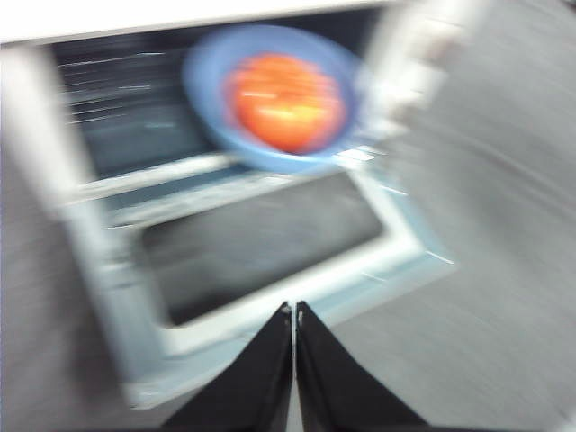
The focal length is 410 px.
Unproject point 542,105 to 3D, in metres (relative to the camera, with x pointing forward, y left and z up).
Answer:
(0.633, -0.381, 0.171)

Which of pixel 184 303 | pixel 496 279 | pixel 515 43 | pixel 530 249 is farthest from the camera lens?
pixel 515 43

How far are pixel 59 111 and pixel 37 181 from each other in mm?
165

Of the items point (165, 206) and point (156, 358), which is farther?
point (165, 206)

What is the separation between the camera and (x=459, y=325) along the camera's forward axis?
0.40 m

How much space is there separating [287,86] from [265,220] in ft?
0.44

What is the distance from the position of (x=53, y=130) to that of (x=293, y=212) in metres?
0.23

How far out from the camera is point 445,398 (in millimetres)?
363

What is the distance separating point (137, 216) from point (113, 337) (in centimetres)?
11.1

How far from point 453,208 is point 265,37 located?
28.9cm

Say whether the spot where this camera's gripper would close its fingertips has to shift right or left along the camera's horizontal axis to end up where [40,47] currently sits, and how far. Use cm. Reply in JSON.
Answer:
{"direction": "left", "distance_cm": 12.6}

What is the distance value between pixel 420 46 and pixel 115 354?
0.35 metres

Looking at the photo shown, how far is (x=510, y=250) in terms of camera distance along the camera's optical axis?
0.47 m

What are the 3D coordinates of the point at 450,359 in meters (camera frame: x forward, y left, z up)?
(0.383, -0.145, -0.134)

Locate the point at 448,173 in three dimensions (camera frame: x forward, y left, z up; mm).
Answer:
(508, -191, 54)

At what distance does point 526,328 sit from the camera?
421 mm

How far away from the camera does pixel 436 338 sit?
1.281ft

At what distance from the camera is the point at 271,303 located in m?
0.37

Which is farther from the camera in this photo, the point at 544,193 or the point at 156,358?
the point at 544,193

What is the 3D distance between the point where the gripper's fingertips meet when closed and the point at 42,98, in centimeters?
19.1

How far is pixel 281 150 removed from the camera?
0.35 m

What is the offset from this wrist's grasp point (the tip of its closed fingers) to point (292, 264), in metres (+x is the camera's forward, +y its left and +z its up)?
(0.259, 0.003, -0.019)

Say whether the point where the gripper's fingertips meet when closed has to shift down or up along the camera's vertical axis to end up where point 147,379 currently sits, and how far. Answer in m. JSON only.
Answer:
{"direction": "down", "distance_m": 0.097}

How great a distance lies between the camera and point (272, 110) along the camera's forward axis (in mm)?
330

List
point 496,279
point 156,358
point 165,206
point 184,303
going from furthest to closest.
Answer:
point 496,279
point 165,206
point 184,303
point 156,358

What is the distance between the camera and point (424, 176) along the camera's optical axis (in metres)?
0.49
